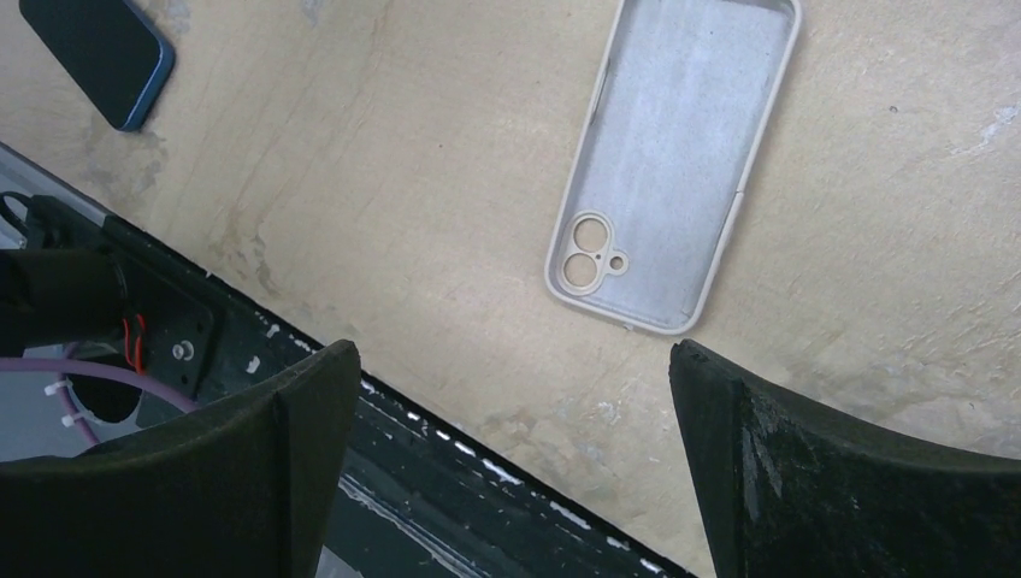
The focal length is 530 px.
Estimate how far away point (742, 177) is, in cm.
22.5
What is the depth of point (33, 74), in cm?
39.1
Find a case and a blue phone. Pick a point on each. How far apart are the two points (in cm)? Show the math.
Case: at (674, 158), depth ~ 23.8 cm
Blue phone: at (100, 54), depth ~ 35.0 cm
Offset in the image plane ~ 36.9 cm
Depth offset = 35.0 - 23.8 = 11.2 cm
Distance = sqrt(offset in the image plane**2 + depth offset**2) = sqrt(36.9**2 + 11.2**2) = 38.6 cm
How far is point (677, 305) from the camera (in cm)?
24.4
